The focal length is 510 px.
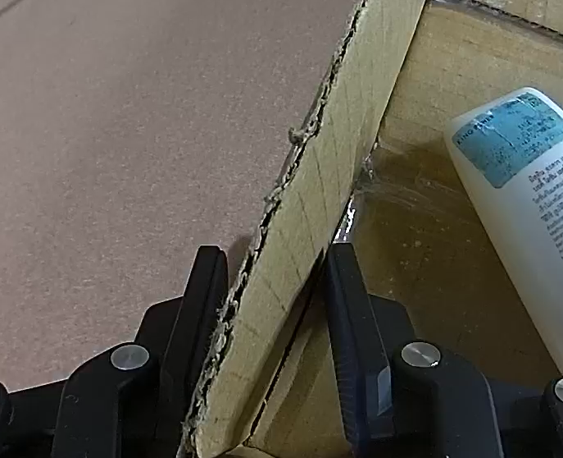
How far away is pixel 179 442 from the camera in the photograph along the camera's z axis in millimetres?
71

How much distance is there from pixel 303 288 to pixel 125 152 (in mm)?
79

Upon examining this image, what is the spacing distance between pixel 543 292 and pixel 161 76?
0.14m

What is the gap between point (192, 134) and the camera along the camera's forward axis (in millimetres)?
158

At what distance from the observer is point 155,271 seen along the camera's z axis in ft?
0.47

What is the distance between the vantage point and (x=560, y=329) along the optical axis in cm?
10.4

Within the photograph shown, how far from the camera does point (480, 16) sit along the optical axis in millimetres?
163

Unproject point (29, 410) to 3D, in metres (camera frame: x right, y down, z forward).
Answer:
(-0.042, 0.033, 0.074)

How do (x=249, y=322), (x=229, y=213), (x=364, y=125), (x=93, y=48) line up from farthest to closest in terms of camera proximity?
(x=93, y=48)
(x=229, y=213)
(x=364, y=125)
(x=249, y=322)

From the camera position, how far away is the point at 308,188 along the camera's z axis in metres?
0.09

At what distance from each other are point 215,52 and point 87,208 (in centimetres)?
7.0

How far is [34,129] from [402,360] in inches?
5.75

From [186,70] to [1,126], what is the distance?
0.242 feet

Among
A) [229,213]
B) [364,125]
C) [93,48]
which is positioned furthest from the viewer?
[93,48]

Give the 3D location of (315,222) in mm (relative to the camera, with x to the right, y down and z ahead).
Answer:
(7, -1, 106)

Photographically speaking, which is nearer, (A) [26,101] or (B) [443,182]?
(B) [443,182]

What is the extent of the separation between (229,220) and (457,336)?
0.237 ft

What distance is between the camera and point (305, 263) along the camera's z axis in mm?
108

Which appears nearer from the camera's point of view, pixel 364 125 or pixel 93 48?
pixel 364 125

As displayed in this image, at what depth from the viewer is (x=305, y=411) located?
0.404 feet

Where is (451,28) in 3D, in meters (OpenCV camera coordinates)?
(0.061, -0.069, 0.162)

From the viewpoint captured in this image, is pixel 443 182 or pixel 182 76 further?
pixel 182 76

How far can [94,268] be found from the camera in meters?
0.14
